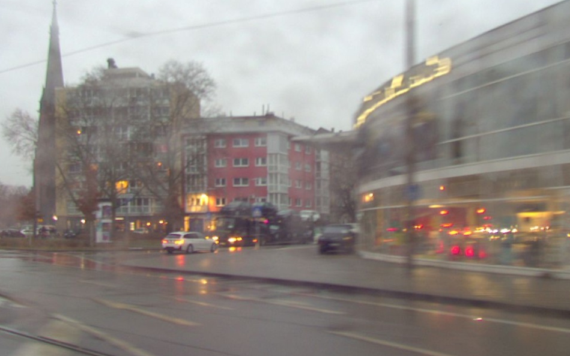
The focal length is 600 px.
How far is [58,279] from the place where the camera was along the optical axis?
19.4 m

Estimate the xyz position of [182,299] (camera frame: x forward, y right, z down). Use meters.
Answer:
(13.13, -2.30, 2.63)

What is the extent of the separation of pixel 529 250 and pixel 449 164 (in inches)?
164

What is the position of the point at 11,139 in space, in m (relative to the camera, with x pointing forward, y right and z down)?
(72.07, -33.52, -4.62)

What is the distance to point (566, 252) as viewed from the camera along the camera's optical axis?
52.2 feet

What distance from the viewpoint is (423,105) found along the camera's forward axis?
71.7 feet

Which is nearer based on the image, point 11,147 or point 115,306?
point 115,306

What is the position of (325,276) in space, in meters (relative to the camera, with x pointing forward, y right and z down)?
(18.48, 1.26, 2.97)

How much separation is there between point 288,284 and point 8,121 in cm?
6443

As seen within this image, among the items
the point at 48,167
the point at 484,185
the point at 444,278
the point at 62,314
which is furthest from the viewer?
the point at 48,167

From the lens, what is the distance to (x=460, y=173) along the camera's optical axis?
779 inches

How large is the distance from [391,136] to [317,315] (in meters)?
15.0

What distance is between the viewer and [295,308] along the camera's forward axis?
37.5 feet

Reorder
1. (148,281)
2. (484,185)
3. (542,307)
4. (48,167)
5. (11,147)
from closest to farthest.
(542,307)
(148,281)
(484,185)
(48,167)
(11,147)

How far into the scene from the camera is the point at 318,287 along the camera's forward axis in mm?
16580

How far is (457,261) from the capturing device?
1977 cm

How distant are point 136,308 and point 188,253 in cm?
2852

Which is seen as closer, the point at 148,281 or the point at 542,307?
the point at 542,307

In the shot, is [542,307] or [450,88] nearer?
[542,307]

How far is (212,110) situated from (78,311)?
171 feet

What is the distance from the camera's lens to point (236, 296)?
13.6 m

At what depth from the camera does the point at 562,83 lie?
20.0 metres

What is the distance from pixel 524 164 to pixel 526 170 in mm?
976
